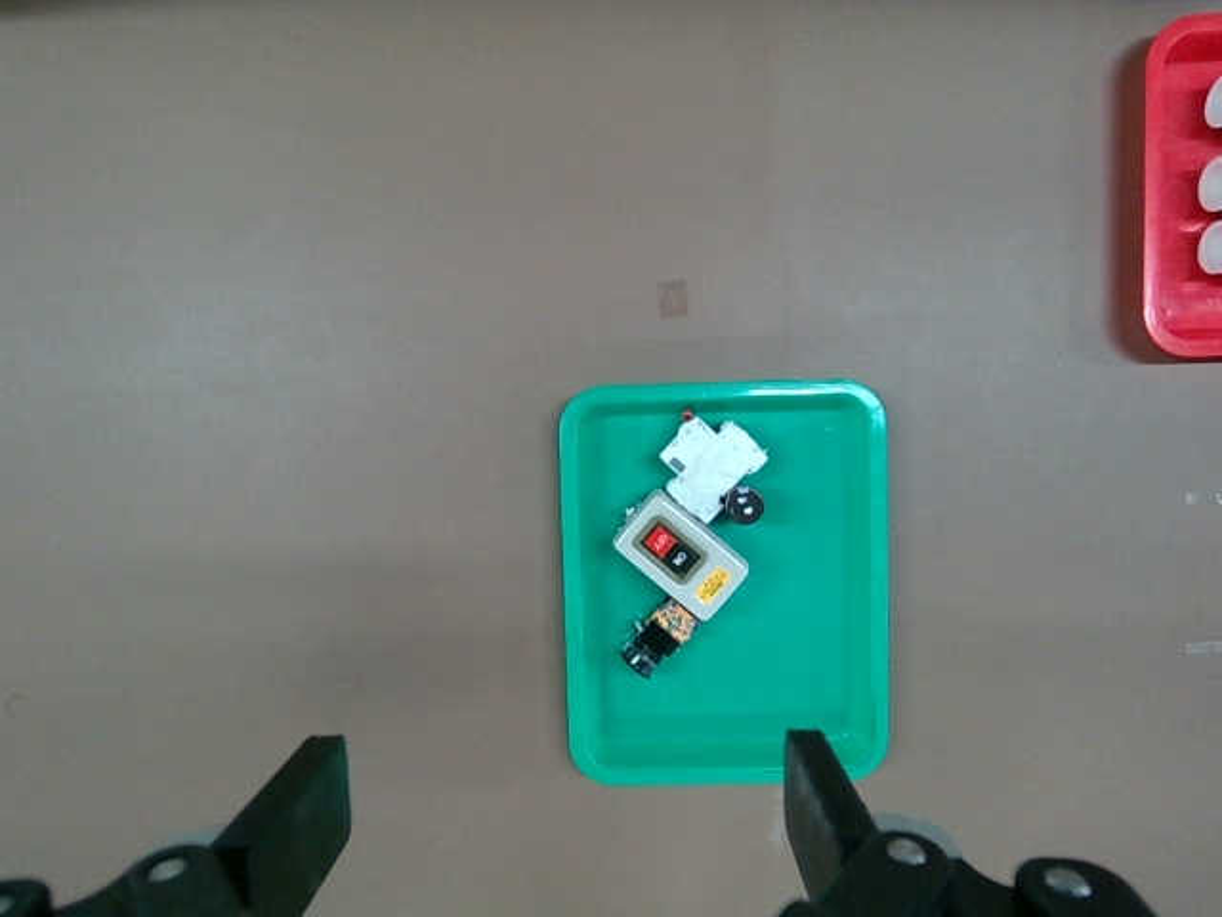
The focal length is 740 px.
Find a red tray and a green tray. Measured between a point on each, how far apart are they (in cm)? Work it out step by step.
Red tray: at (1186, 52), depth ≈ 58.4 cm
Green tray: at (791, 658), depth ≈ 63.0 cm
Gap across the image ≈ 57.6 cm
Depth gap = 63.0 − 58.4 = 4.6 cm
Distance = √(gap across the image² + depth gap²) = √(57.6² + 4.6²) = 57.8 cm
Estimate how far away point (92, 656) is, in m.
0.65
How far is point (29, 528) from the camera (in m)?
0.64
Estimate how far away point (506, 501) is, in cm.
63.0
